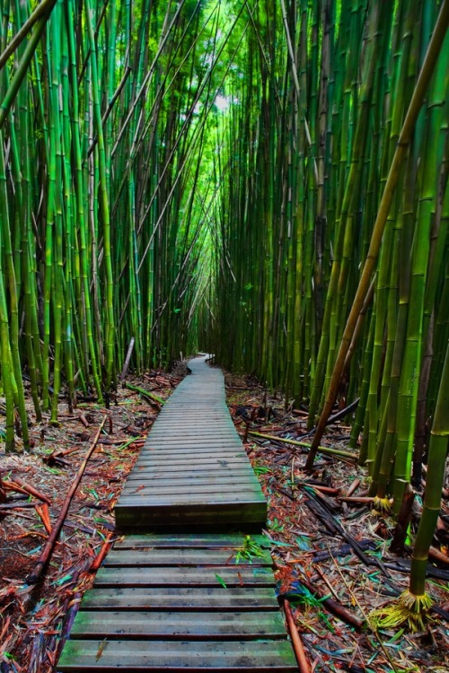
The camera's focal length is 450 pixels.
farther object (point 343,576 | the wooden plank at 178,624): Point 343,576
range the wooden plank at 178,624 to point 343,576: 88 cm
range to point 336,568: 238 cm
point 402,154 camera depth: 234 cm
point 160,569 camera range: 233 cm
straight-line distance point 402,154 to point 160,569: 248 cm
